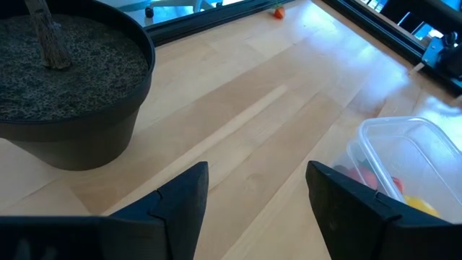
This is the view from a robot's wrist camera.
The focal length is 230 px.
Input: Along the gripper's forward direction, how far do the fingertips have left to the black pot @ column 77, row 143? Give it in cm. Roughly is fine. Tell me briefly.
Output: About 4 cm.
Input: Left of the end effector or right of it, where's the black pot? Tell me briefly.
Output: Left, judging by the image.
